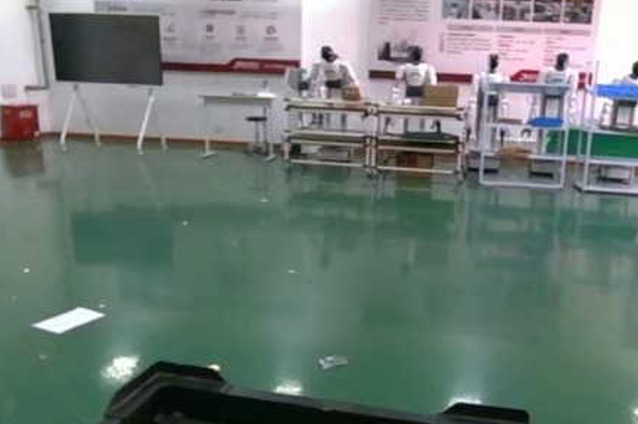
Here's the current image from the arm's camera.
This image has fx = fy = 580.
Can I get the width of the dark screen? 0.89m.
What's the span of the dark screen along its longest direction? 1.51m.
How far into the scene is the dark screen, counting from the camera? 7.65m.
